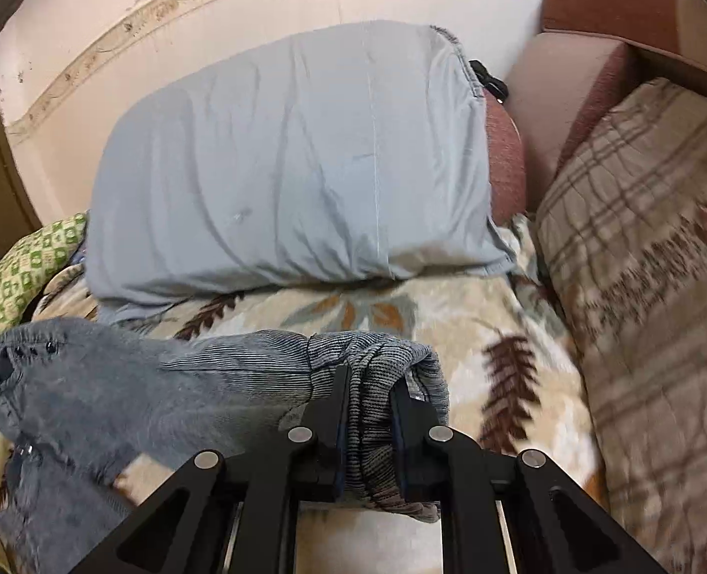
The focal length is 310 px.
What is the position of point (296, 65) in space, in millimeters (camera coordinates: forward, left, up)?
(309, 74, 278)

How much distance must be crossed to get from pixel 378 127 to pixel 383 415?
0.291 metres

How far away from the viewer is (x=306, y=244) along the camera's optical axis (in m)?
0.309

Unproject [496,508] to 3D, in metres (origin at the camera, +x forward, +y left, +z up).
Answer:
(0.047, -0.029, -0.046)

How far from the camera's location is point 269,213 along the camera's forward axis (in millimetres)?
311

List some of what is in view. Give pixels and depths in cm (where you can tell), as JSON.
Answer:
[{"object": "light blue pillow", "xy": [290, 162], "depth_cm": 30.7}, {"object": "plaid blanket", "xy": [661, 277]}]

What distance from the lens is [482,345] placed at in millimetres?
277

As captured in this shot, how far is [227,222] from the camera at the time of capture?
1.042 feet

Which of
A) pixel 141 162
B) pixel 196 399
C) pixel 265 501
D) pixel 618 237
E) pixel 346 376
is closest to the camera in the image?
pixel 265 501

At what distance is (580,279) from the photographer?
0.254 m

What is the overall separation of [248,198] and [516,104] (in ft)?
1.646

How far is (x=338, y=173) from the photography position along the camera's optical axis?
0.984 ft

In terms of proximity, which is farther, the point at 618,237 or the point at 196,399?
the point at 618,237

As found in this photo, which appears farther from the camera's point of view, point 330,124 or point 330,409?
point 330,124

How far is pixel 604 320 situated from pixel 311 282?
312mm

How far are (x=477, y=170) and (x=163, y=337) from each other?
437mm

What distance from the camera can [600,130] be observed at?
10.01 inches

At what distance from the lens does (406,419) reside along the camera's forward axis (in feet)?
0.282
